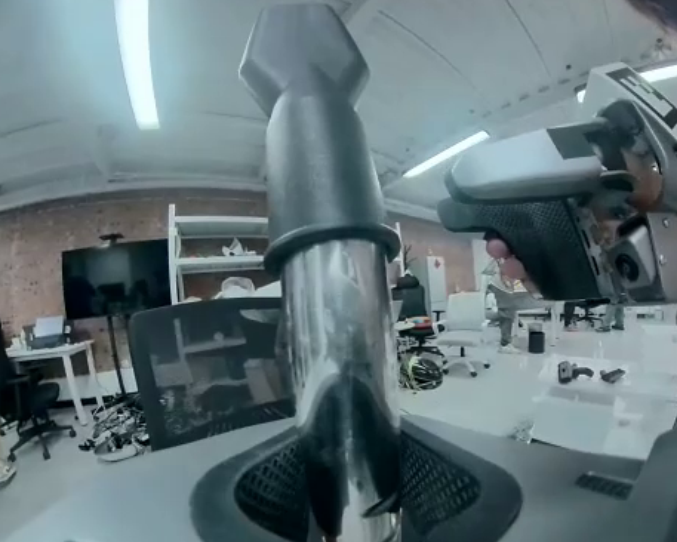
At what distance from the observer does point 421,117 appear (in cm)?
248.7

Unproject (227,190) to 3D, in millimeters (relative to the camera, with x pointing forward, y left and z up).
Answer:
(3047, 1567, 1176)

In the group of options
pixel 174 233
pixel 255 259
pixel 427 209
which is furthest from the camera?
pixel 427 209

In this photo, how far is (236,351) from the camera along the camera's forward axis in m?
0.62

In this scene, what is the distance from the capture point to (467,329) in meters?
2.44

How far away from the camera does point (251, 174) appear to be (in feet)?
11.06

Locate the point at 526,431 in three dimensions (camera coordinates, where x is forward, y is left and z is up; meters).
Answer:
(0.931, -1.206, -0.984)

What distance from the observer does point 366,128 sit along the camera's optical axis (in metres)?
2.69

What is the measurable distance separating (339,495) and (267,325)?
2.293 feet

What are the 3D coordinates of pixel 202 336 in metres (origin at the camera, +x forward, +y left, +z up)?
(0.583, 0.398, -0.179)

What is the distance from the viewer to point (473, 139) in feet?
7.53

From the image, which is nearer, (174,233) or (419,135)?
(174,233)

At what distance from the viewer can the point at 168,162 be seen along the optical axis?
8.590 ft

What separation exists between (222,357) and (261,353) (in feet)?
0.39

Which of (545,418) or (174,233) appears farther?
(174,233)

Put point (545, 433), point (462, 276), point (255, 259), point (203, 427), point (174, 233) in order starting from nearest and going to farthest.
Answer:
point (203, 427)
point (545, 433)
point (174, 233)
point (255, 259)
point (462, 276)

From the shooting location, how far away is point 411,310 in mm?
3160

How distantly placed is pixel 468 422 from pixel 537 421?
474 mm

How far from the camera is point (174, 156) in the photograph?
8.370 feet

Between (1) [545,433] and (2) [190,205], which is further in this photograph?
(2) [190,205]

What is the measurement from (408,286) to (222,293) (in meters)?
2.49

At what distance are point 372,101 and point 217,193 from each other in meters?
2.29
